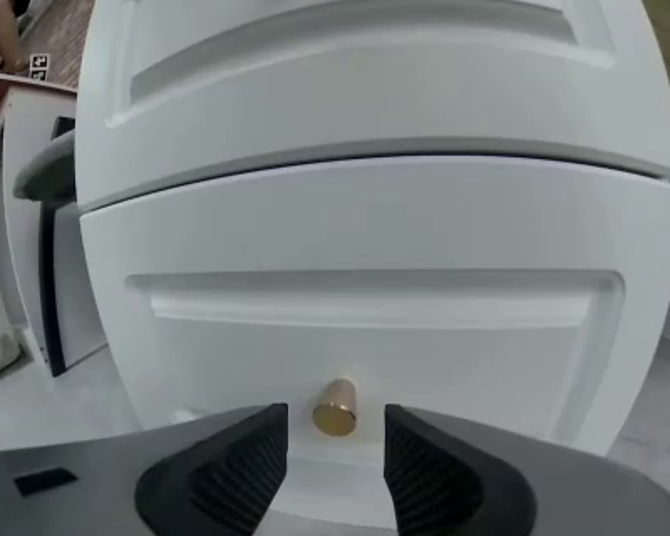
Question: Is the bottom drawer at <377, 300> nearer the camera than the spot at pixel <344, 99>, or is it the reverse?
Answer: spot at pixel <344, 99>

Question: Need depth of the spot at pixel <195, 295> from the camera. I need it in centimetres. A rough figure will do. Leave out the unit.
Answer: 13

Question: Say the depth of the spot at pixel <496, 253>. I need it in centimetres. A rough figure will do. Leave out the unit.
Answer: 10

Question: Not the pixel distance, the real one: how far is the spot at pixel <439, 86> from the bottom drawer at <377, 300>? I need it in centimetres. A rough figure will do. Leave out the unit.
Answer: 9

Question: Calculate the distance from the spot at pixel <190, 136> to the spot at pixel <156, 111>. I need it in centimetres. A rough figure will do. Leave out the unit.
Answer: 3

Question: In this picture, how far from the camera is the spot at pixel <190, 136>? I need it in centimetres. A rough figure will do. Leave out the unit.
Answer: 11

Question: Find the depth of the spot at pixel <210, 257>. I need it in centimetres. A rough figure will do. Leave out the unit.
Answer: 12

